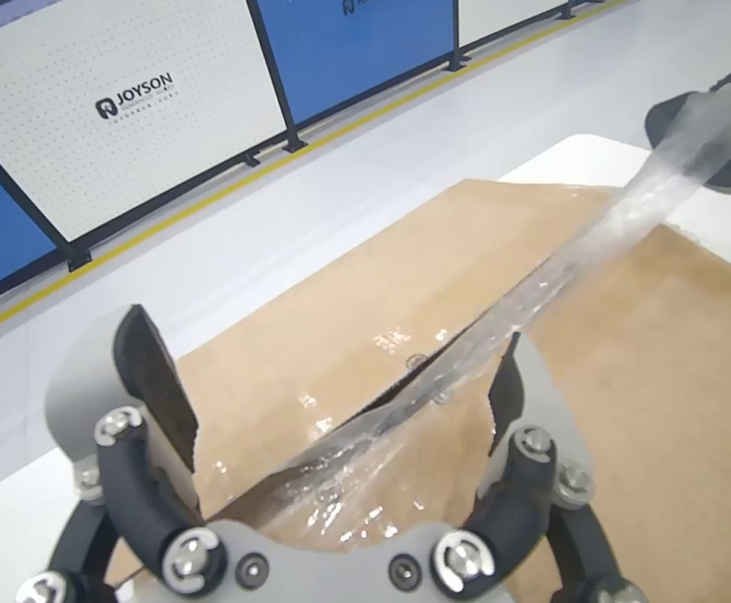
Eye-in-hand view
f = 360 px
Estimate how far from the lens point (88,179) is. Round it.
1.73 m from the camera.

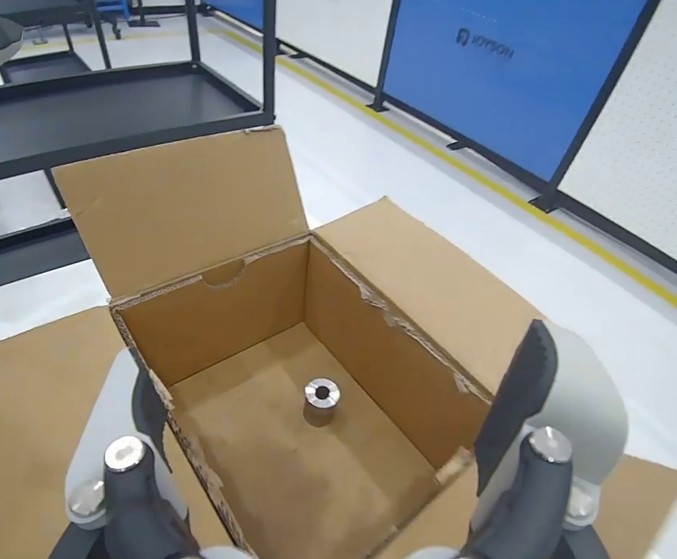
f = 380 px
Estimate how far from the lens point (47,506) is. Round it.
0.22 m from the camera.

